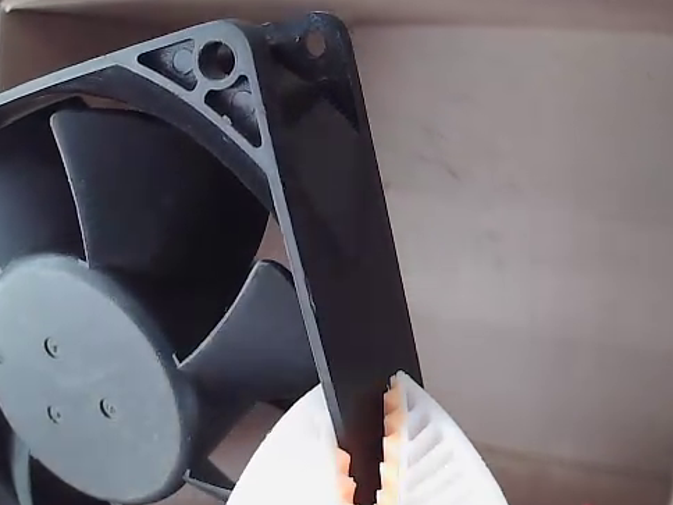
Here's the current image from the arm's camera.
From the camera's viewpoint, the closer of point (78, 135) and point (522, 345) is point (78, 135).
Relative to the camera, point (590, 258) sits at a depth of 8 inches.
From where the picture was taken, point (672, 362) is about 7 inches away.
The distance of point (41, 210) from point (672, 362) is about 6 inches.
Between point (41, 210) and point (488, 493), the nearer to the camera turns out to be point (488, 493).
